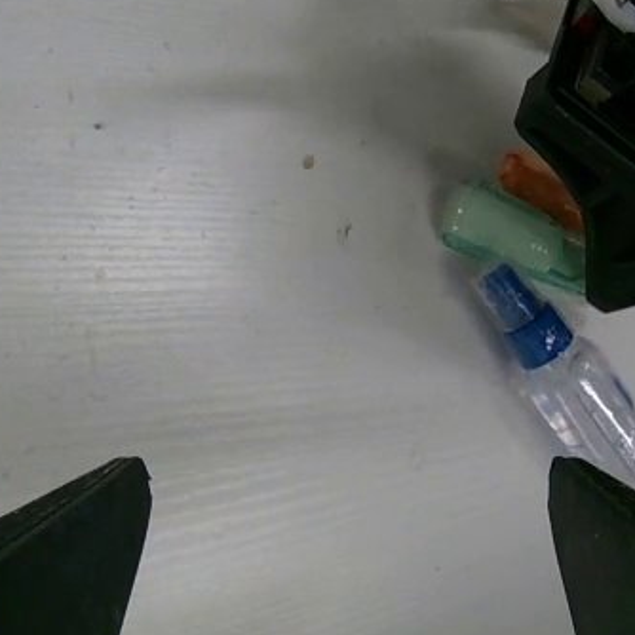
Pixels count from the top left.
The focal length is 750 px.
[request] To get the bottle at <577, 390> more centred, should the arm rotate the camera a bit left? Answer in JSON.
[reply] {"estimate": "no"}
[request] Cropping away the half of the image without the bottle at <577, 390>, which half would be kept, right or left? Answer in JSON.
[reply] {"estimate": "right"}
